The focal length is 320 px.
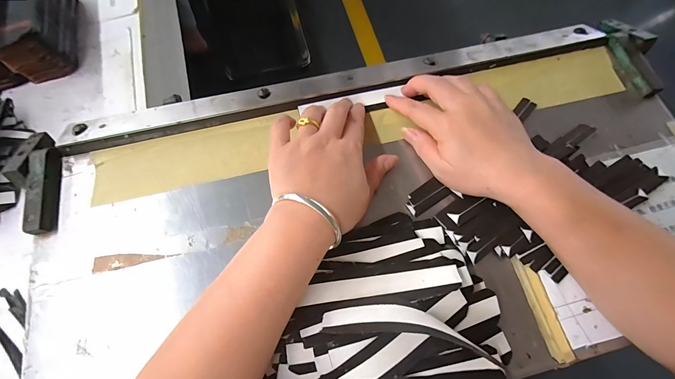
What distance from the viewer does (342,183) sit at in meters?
0.25

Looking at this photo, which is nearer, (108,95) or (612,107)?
(612,107)

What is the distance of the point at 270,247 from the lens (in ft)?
0.70

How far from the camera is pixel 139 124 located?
0.31m

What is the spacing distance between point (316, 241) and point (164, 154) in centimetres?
19.5

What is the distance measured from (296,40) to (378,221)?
3.817ft

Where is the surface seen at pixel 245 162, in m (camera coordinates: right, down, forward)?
(-0.089, -0.026, 0.307)

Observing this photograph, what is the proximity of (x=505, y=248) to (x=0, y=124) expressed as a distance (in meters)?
0.65

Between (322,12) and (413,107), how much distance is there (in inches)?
56.23

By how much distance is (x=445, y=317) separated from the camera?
240 millimetres

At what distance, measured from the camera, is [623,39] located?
35.3cm

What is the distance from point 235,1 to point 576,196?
1.06 meters

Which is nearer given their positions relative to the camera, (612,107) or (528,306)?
(528,306)

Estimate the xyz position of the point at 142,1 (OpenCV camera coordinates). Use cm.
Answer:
(-33.0, -31.7, 53.7)

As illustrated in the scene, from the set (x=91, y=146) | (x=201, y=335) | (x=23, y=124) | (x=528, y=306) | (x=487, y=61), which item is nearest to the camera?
(x=201, y=335)

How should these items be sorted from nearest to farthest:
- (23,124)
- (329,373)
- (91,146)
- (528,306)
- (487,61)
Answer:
1. (329,373)
2. (528,306)
3. (91,146)
4. (487,61)
5. (23,124)

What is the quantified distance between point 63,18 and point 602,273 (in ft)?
2.40

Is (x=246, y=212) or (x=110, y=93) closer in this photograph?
(x=246, y=212)

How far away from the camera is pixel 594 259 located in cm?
23.3

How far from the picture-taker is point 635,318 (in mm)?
236

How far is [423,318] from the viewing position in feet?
0.73

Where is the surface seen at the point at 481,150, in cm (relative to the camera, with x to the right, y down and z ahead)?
(11.7, -3.2, 26.0)

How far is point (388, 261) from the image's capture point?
263mm
